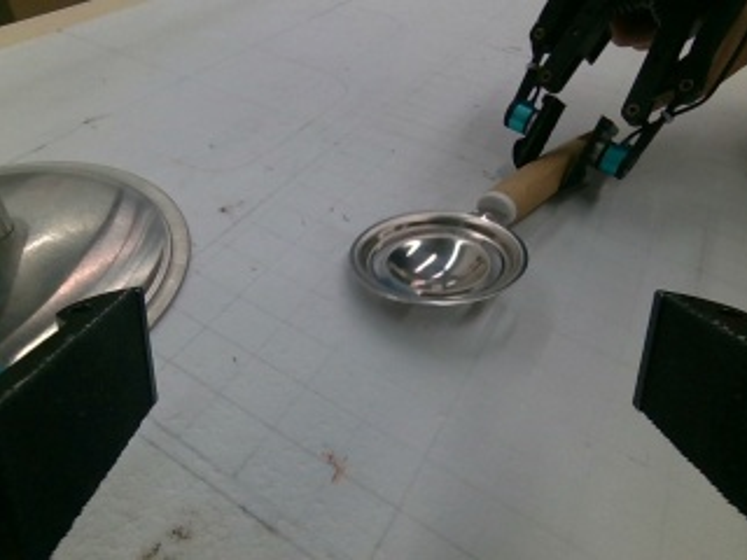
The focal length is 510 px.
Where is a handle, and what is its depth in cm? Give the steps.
Pixel: (524, 190)
Endpoints: (525, 165), (550, 195)
Size in the image = √((550 − 525)² + (195 − 165)²) = 39 px
True size ≈ 2.0 cm
Depth = focal length × true size / size in the image = 510 × 2.0 / 39 = 26.2 cm
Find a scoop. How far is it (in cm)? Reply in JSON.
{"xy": [430, 257], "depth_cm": 22.4}
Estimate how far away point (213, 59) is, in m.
0.366
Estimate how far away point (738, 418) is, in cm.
7.1
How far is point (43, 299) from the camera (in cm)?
18.8
